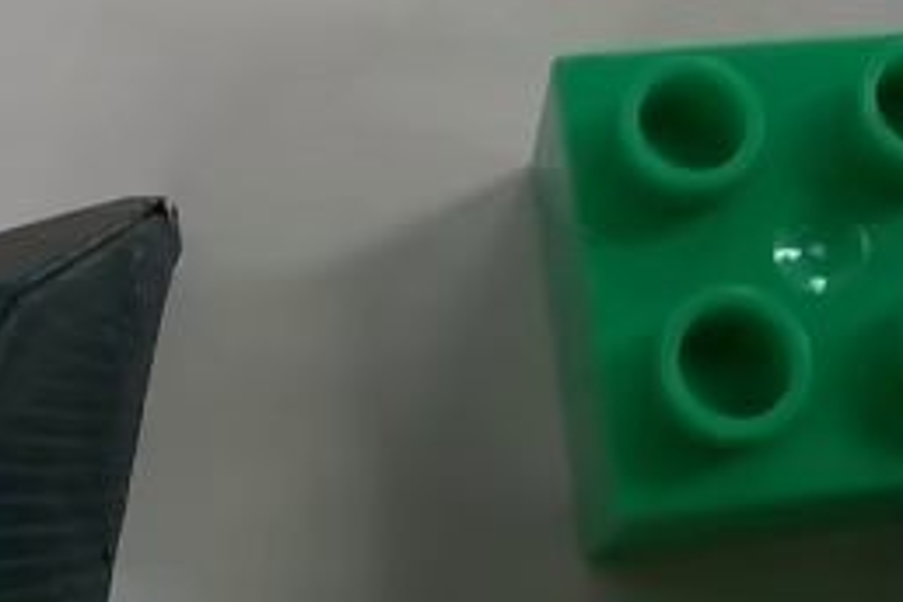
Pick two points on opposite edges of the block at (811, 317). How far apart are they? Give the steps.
Real size ≈ 3.1 cm
Edges: (766, 44), (842, 500)
Size in pixels = √((842 - 766)² + (500 - 44)²) = 462 px
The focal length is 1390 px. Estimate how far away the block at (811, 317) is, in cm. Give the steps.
Depth = focal length × real size / size in pixels = 1390 × 3.1 / 462 = 9.3 cm
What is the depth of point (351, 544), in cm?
10.1
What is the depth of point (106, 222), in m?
0.090
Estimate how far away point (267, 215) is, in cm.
11.1
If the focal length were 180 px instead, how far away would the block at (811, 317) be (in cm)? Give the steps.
Depth = focal length × real size / size in pixels = 180 × 3.1 / 462 = 1.2 cm
